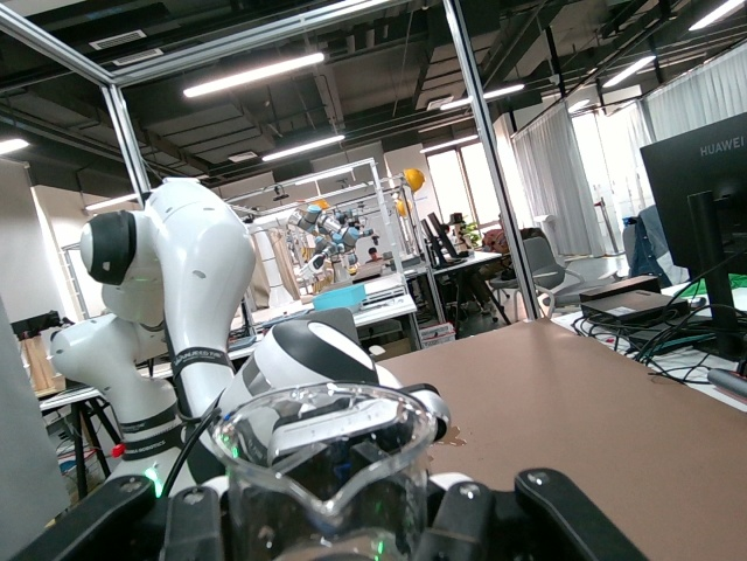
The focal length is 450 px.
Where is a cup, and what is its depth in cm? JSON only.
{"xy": [325, 461], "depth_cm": 11.9}
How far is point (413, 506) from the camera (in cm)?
10.5
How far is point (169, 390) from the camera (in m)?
0.89
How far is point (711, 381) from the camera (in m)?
0.79
